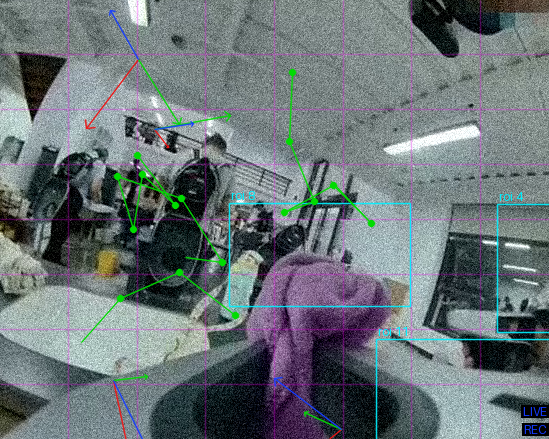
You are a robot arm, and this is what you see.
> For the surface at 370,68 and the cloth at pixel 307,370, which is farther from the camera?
the surface at 370,68
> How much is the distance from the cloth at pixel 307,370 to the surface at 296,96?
roughly 9.6 feet
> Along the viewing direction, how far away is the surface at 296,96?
roughly 8.2 feet
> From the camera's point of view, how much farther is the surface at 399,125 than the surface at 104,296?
roughly 5.9 feet
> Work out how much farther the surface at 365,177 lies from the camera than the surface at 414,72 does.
roughly 6.8 feet
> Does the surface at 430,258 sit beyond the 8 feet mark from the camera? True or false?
true
